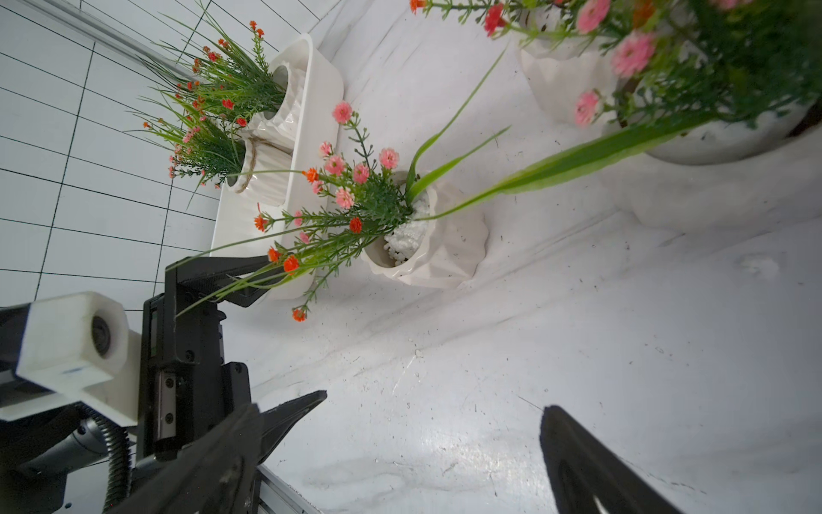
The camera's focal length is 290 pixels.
offset from gripper axis to the potted gypsophila located at [720, 63]: 103 mm to the right; 99 mm up
the small pot located at [441, 264] offset from gripper (L/R): 30 mm to the right
